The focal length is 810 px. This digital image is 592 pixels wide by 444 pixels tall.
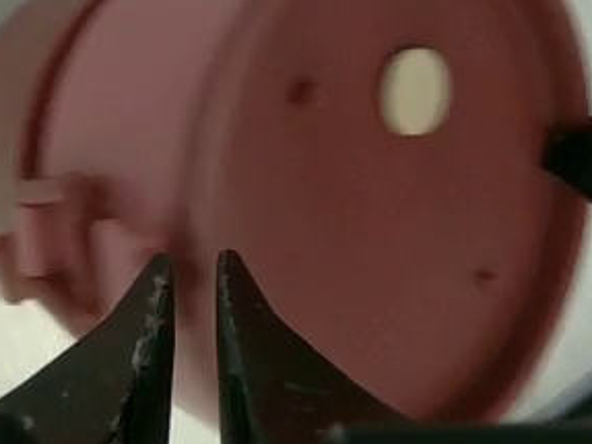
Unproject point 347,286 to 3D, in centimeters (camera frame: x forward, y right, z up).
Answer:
(18.3, 1.1, -1.4)

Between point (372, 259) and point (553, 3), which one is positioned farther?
point (553, 3)

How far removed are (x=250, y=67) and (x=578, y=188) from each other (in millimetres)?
130

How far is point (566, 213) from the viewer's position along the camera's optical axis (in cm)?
24.5

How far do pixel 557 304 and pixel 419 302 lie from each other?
58 millimetres

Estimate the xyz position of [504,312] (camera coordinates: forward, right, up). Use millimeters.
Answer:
(242, 59, -26)

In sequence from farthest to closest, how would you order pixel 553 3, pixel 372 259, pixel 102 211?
pixel 553 3, pixel 372 259, pixel 102 211

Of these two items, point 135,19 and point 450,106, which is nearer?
point 135,19

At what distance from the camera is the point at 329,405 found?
3.23 inches

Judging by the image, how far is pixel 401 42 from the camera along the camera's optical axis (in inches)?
7.15

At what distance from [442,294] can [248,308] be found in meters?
0.111

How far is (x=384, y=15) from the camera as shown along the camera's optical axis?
175mm

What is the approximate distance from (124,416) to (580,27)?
18.68 inches

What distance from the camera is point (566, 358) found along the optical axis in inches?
21.30

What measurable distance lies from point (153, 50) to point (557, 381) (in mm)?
442

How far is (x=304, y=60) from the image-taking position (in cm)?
15.8

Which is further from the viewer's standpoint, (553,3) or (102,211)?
(553,3)

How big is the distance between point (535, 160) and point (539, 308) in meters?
0.043

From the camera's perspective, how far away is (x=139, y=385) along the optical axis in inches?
3.61

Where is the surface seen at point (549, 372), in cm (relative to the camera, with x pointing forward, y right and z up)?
(53.2, 15.6, -9.3)

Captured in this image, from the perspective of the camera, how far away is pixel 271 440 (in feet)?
0.223

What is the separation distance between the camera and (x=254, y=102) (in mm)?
147

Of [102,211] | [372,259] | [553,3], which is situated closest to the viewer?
[102,211]
